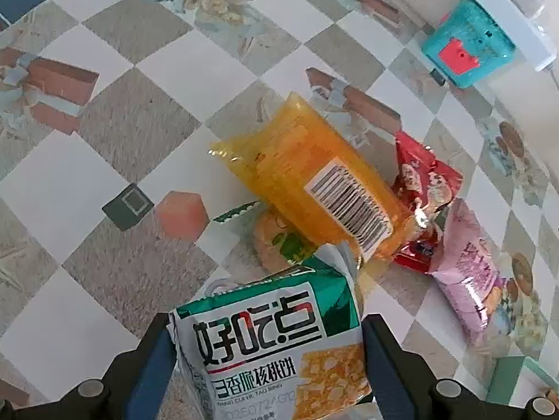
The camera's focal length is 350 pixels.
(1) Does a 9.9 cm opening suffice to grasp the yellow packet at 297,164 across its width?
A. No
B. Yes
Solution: B. Yes
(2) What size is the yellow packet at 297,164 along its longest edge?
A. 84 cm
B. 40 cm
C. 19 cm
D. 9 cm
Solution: D. 9 cm
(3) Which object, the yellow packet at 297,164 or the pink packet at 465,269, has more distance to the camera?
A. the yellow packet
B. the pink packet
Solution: B. the pink packet
